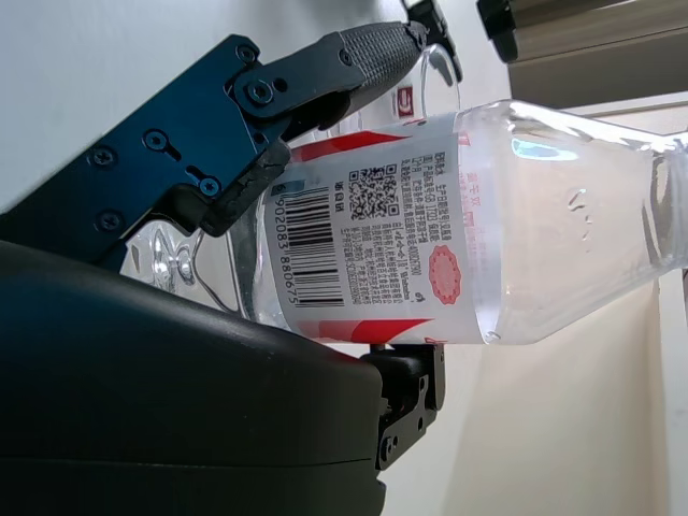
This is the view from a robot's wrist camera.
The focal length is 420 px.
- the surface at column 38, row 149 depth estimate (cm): 15.3
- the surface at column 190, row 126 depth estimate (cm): 7.6
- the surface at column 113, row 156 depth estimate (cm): 6.9
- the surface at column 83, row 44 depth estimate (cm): 16.4
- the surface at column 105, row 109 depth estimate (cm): 17.2
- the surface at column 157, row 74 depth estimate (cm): 19.0
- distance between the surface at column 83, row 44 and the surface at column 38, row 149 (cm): 4.6
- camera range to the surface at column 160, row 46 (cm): 19.1
